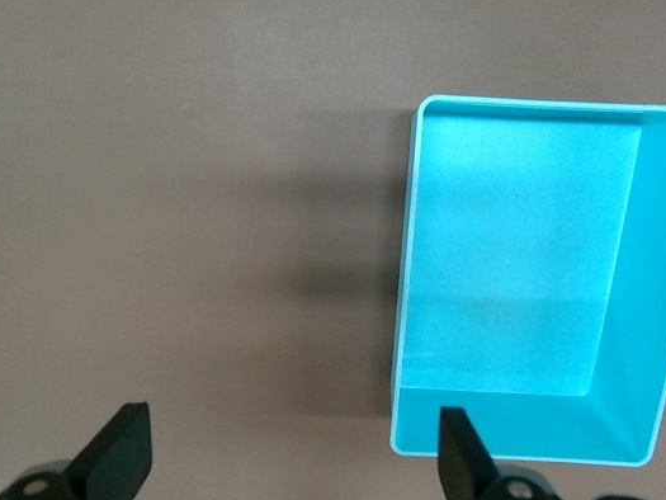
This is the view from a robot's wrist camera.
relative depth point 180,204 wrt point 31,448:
-7.9 cm.
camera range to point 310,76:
46.7 cm.
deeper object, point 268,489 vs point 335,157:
Point 268,489.
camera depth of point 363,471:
58.0 cm.
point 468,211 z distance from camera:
49.9 cm.
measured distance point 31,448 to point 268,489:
28.6 cm.
